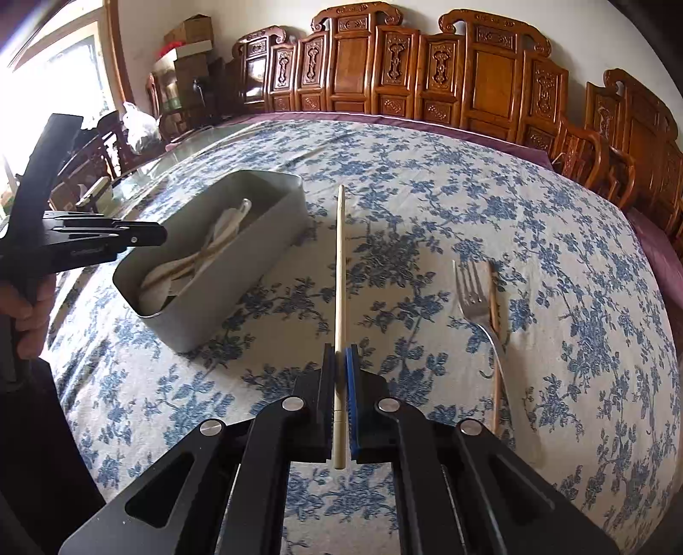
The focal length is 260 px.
**How far is it from pixel x=252, y=271 over to the metal fork at pixel x=469, y=294?**
~7.6 in.

**Which is closest to the camera between pixel x=252, y=271 and pixel x=319, y=338?**
Pixel x=319, y=338.

**Tell me how far into the scene the metal fork at pixel x=469, y=294 sits, measured from the camera.**
~8.3 in.

**Could you tell me how far apart pixel x=355, y=71 and pixel x=494, y=199 really are?**
~46.6 in.

**Which is nearer to the camera, would you say: pixel x=494, y=199 or pixel x=499, y=270?**
Pixel x=499, y=270.

**Which is closer to where the photo was taken from, pixel x=216, y=205 or pixel x=355, y=71?**
Pixel x=216, y=205.

